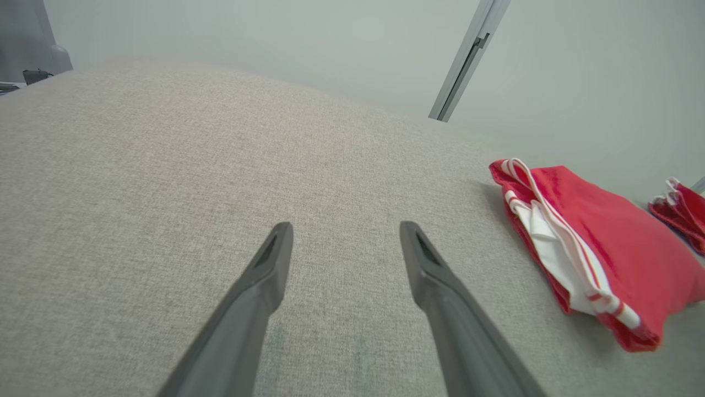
The spot at pixel (98, 18) vs the spot at pixel (319, 257): is the first one nearer the camera? Yes or no? No
If I'm looking through this camera, how far away is the spot at pixel (379, 351)? I need it in centimeters. Digits only. 13.9
How far is the spot at pixel (472, 58) from me, looking through this camera? I need it in centimeters. Digits only. 59.5
camera to the spot at pixel (470, 111) distance pls
I need it in centimeters. Digits only. 66.9
